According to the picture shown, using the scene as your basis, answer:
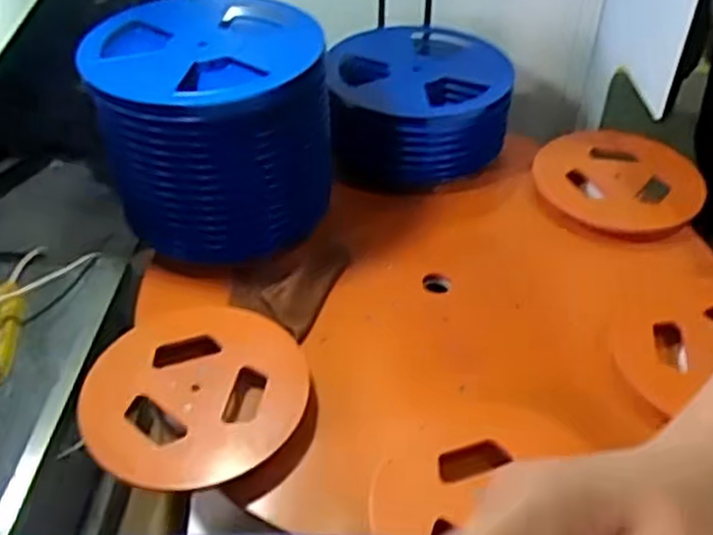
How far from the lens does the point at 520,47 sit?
5.014ft

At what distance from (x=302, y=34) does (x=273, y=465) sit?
0.579m

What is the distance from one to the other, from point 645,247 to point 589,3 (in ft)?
1.716

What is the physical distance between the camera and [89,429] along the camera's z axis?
0.879 m

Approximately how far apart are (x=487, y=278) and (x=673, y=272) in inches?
11.00

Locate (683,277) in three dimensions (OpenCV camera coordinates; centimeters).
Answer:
(48.4, 1.5, 110.4)

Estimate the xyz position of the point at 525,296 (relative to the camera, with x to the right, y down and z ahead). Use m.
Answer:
(0.244, 0.042, 1.075)

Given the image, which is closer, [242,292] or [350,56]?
[242,292]

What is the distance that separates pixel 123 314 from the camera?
1.242 metres

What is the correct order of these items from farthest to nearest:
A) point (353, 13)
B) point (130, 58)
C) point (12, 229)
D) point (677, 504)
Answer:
point (12, 229)
point (353, 13)
point (130, 58)
point (677, 504)

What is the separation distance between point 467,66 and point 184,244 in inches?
22.63

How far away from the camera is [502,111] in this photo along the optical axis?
121.2cm

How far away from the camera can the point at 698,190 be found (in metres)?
1.208

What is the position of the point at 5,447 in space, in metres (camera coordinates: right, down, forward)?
(-0.454, 0.233, 0.963)

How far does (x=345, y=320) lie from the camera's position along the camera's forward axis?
1044 mm

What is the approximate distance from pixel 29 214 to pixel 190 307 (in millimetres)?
1353

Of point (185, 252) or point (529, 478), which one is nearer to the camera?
point (529, 478)

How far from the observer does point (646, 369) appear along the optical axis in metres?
0.952

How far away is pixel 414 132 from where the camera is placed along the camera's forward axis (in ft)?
3.899

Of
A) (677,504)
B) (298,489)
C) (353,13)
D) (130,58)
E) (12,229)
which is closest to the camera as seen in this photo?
(677,504)

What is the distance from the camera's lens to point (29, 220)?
215.3 cm

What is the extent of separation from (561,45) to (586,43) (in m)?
0.051

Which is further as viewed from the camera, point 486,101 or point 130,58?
point 486,101
